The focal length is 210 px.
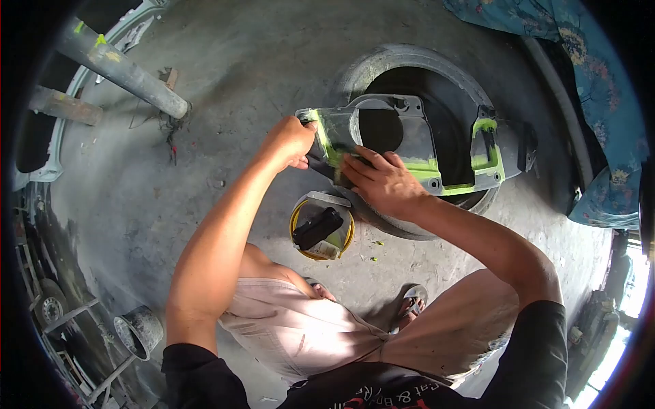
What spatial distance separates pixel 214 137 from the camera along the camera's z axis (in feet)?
1.917

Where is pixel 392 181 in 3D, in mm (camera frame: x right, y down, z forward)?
(99, -46, 345)

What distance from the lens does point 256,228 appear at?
2.066 feet

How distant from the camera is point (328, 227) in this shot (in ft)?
1.485

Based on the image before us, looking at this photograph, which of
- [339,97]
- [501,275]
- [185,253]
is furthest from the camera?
[339,97]

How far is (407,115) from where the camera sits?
1.387 feet

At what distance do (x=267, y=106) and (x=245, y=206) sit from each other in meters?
0.502

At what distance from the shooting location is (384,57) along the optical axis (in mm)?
426

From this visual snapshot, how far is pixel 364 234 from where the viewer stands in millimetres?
658

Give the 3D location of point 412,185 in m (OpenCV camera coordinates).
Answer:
(0.138, -0.041, 0.352)

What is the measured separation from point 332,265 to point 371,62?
1.953 ft

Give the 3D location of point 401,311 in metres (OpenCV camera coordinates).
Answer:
(0.240, 0.363, 0.656)

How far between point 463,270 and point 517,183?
508 millimetres

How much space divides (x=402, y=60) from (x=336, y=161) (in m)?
0.359

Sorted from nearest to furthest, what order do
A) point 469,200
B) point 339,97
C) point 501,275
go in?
point 501,275 < point 339,97 < point 469,200

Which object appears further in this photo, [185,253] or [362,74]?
[362,74]

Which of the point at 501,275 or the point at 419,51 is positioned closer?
the point at 501,275

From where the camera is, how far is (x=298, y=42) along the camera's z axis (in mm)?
601

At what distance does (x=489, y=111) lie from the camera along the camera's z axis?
0.440m

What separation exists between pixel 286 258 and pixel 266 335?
0.374 m

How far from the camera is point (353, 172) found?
386 mm

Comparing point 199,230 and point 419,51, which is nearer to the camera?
point 199,230

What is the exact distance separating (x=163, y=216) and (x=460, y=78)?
1.097m
